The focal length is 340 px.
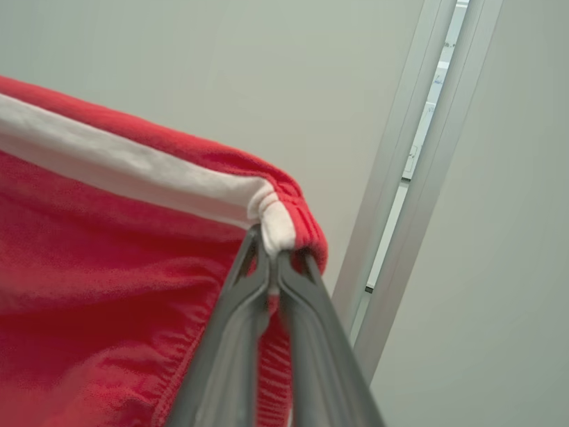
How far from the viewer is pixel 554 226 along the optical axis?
37.2 centimetres

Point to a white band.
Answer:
(95, 157)

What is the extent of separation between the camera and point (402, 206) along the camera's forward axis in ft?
1.335

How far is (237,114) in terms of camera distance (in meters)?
0.452

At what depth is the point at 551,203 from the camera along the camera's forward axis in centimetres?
37.1

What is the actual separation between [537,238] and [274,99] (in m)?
0.334

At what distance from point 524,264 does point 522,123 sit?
150mm

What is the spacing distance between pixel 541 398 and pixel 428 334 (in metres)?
0.129

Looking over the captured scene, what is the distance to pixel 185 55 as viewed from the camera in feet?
1.527

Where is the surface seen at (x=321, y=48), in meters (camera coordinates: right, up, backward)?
(0.045, 0.201, -0.416)

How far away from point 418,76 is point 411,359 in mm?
329

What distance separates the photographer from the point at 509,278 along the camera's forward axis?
0.387 m

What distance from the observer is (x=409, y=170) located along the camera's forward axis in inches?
15.81

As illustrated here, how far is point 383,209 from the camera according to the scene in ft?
1.347

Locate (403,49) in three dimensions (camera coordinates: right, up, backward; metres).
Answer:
(0.135, 0.185, -0.391)
